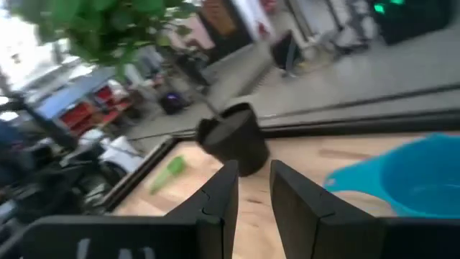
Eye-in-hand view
Pushing the dark plant pot at column 232, row 140 to the blue cup moves it, in depth from the camera, closer
Left/right direction to push the dark plant pot at column 232, row 140 to the blue cup: right.
Gripper direction (vertical, image) to get away from the blue cup: up.
